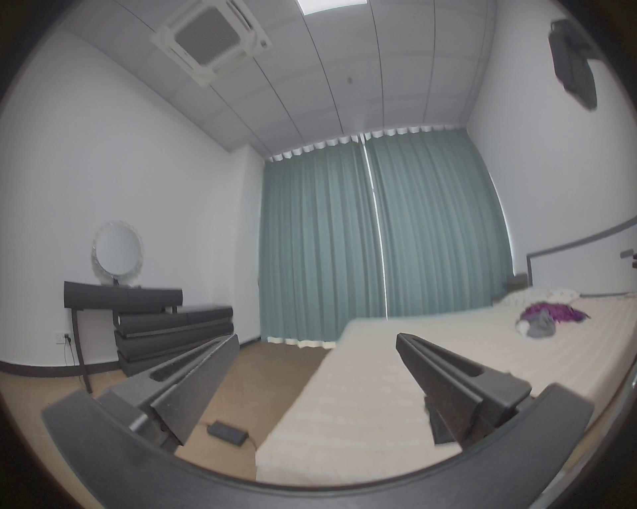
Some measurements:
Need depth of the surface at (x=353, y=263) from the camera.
Its depth is about 1.99 m.
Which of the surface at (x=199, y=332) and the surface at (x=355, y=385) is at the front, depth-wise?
The nearer one is the surface at (x=355, y=385).
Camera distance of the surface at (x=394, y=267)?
The depth is 1.83 m.
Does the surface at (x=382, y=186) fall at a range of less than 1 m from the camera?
no
